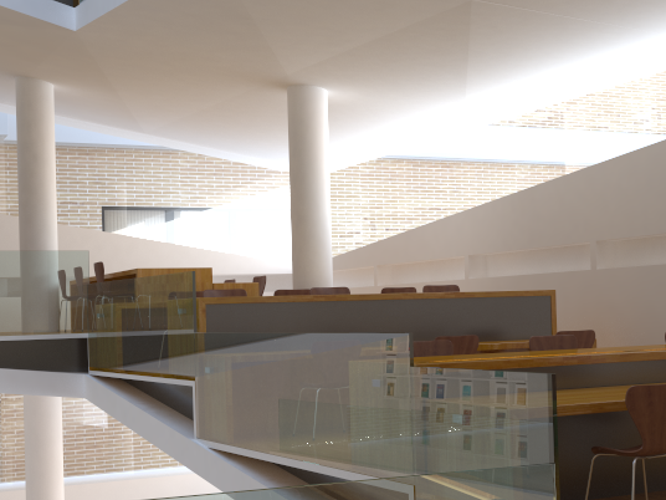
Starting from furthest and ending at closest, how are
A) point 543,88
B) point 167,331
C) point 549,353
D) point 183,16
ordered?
point 543,88, point 183,16, point 167,331, point 549,353

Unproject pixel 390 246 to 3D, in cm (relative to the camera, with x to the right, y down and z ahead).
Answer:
(72, -4, 1372)

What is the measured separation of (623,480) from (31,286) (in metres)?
6.00

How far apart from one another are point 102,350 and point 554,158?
471 centimetres

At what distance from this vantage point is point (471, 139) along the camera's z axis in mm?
12250

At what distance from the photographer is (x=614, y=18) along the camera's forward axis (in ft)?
28.5

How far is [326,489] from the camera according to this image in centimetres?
422

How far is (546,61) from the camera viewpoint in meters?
10.0

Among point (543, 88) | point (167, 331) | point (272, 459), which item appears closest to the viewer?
point (272, 459)

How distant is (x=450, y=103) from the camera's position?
11917mm

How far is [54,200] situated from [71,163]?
226 cm

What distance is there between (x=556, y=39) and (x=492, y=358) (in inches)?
167

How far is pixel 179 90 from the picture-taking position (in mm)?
12429

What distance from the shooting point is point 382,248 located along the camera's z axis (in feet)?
45.7

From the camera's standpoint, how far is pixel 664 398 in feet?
16.2

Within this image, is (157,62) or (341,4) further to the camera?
(157,62)

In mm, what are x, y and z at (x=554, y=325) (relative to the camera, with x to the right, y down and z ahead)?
(1896, 643, 9375)

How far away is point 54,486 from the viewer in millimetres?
12554

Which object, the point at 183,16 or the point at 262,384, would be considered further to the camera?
the point at 183,16

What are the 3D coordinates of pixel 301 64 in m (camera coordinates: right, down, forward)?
(-0.31, -1.80, 10.78)

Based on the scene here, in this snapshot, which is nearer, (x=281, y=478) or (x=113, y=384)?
(x=281, y=478)

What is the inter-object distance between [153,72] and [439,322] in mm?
4647

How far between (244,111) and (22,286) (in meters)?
4.11
